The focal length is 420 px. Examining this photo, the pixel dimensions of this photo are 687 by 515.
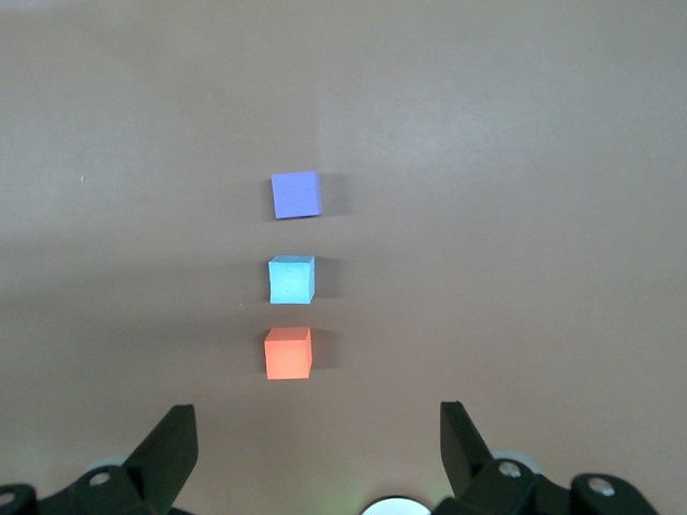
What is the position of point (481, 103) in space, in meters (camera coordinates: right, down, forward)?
(0.194, -0.224, 0.593)

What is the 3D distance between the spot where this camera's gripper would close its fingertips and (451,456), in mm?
53

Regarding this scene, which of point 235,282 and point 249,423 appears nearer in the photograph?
point 235,282

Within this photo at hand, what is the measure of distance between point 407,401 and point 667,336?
418mm

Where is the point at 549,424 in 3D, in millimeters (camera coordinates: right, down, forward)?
(333, 271, 676)

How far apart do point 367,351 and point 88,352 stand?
465mm

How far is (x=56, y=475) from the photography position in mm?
731

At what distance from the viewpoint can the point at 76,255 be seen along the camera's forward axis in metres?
0.659

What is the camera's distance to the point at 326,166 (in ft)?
2.027

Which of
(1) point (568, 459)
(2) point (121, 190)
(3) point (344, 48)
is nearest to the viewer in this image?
(3) point (344, 48)

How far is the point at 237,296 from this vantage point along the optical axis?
66.0cm

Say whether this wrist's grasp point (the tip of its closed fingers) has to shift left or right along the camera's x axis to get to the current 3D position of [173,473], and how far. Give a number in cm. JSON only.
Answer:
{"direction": "left", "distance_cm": 4.4}

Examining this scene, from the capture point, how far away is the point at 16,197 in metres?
0.646

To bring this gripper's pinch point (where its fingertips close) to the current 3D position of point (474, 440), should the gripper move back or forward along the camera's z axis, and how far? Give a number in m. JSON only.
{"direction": "back", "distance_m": 0.046}

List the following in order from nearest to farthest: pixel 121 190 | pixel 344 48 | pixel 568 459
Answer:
pixel 344 48, pixel 121 190, pixel 568 459

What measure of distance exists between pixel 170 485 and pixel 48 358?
2.378 ft

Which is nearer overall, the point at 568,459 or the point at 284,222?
the point at 284,222

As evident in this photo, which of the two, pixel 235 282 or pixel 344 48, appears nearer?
pixel 344 48

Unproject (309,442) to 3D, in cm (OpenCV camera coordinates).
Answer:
(-6.2, 31.0, 70.0)

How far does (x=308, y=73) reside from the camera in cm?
59.5

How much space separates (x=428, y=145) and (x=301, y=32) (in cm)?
24.2

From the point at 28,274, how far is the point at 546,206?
822mm

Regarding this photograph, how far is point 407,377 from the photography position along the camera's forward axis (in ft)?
2.204

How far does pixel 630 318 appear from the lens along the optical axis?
0.639 meters

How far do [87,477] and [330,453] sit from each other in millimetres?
660

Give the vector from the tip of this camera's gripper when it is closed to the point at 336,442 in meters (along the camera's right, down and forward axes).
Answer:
(-0.006, 0.250, 0.534)

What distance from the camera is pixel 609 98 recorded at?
1.917 ft
